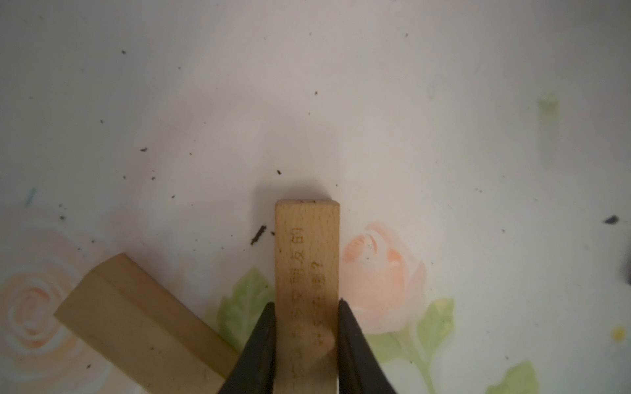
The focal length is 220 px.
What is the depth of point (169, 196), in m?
0.10
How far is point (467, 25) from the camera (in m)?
0.09
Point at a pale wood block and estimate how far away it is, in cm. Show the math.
Location: (307, 220)
Edges: (275, 297), (338, 297)
Size in pixels = 338 - 275 = 63 px
Physical size ≈ 2.4 cm
Distance = focal length * physical size / size in pixels = 220 * 2.4 / 63 = 8.4 cm
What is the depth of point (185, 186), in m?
0.10
